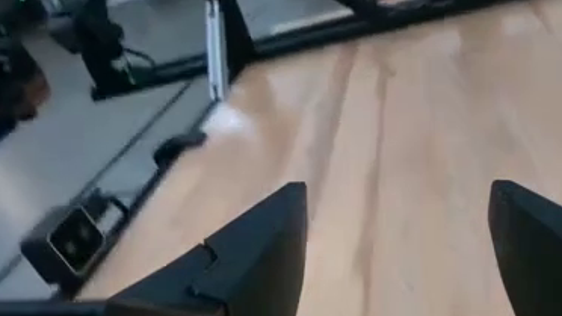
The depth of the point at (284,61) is 73cm.
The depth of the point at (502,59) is 50cm.
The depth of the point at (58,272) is 41cm.
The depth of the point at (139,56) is 85cm.
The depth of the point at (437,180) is 37cm.
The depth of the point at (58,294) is 42cm.
